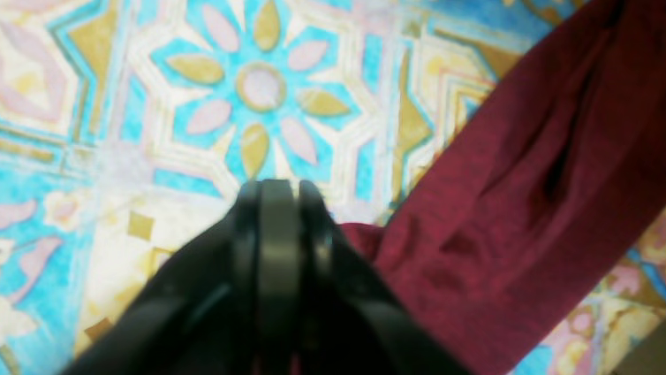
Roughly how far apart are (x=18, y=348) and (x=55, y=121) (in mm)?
68

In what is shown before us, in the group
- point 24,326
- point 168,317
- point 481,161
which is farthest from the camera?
point 481,161

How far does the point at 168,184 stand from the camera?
147 millimetres

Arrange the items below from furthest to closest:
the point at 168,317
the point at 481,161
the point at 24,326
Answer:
the point at 481,161 > the point at 24,326 > the point at 168,317

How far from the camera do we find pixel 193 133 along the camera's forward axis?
0.505 feet

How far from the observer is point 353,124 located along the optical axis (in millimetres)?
172

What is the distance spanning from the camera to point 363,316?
7.7cm

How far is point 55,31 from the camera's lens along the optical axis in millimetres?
148

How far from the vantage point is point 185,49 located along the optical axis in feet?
0.524

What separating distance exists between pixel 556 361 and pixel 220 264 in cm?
14.0

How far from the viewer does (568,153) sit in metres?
0.186

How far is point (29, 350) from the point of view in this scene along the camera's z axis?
123mm

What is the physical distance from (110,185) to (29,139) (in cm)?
2.7

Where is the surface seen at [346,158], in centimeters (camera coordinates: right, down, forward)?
(0.4, -0.9, 16.9)

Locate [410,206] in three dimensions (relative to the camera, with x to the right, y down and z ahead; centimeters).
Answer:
(2.5, 0.7, 16.7)

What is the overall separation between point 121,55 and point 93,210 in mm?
51

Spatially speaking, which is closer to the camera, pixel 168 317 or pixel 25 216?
pixel 168 317

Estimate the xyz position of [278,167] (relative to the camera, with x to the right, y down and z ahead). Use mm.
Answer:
(-18, -6, 160)

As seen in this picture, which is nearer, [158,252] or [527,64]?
[158,252]

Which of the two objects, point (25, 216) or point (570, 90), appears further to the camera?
point (570, 90)

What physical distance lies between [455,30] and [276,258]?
0.447 feet

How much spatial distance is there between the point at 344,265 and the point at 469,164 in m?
0.100

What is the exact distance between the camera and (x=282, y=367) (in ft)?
0.317
